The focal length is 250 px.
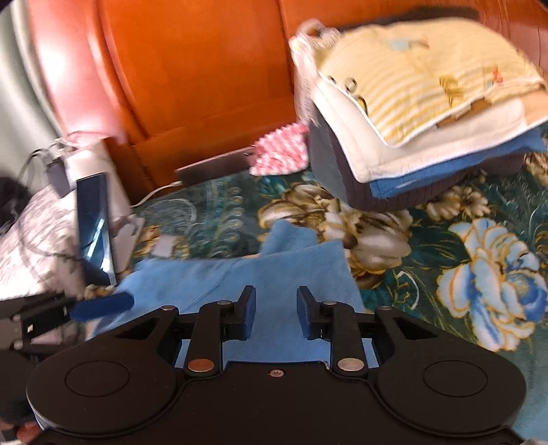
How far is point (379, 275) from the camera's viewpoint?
0.929ft

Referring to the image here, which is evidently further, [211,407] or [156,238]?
[156,238]

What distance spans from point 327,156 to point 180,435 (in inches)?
14.04

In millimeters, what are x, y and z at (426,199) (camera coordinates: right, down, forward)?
(220, -43, 333)

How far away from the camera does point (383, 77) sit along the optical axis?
0.206 metres

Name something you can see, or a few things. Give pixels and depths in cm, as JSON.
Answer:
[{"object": "light blue garment", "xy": [291, 274], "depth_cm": 18.8}, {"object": "orange wooden headboard", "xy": [206, 68], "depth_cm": 32.8}, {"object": "green floral bedspread", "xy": [480, 212], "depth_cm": 30.9}, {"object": "pink striped cloth", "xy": [281, 151], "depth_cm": 43.8}]

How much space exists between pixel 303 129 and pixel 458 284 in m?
0.344

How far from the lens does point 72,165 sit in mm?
309

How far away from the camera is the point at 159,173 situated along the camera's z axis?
1.422 feet

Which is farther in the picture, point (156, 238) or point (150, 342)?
point (156, 238)

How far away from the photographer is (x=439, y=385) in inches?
1.69

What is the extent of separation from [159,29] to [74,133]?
0.248 metres

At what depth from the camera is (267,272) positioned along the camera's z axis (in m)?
0.189

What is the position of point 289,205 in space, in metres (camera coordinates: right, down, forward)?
(0.016, -0.035, 0.384)

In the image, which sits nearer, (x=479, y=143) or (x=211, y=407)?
(x=211, y=407)

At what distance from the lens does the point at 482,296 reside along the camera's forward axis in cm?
23.1

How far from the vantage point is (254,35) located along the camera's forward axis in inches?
12.06

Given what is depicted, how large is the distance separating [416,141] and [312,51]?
0.561 feet
